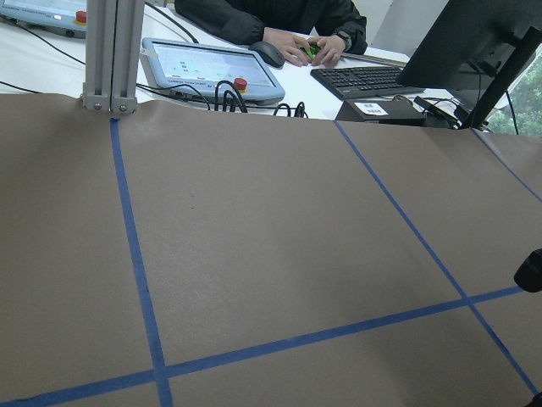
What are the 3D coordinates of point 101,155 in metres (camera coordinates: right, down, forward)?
(-0.209, -0.061, 0.484)

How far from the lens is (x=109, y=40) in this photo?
0.476 metres

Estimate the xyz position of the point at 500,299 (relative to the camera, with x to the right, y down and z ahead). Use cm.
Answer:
(31.2, 12.9, 53.5)

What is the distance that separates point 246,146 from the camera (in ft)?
1.957

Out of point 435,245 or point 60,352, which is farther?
point 435,245

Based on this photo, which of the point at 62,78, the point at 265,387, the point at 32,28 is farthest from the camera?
the point at 32,28

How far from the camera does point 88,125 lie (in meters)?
0.512

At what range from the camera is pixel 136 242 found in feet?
1.351

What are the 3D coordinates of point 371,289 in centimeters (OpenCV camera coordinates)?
(12.0, 10.1, 47.2)

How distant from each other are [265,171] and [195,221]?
153 millimetres

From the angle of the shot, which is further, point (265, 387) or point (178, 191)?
point (178, 191)

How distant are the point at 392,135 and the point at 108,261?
601 millimetres

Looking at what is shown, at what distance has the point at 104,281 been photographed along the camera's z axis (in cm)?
36.9

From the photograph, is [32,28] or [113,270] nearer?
[113,270]

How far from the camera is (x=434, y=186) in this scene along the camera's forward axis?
693mm

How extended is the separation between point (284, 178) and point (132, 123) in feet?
0.744

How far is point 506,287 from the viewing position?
55.9cm

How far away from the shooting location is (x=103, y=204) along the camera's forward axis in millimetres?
432

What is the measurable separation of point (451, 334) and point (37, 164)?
1.692 ft

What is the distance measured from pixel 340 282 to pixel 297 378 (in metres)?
0.135

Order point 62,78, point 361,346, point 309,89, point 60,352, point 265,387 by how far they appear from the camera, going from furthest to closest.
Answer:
point 309,89
point 62,78
point 361,346
point 265,387
point 60,352

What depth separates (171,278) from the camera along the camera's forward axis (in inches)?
15.51

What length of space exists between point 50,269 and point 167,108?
0.319m
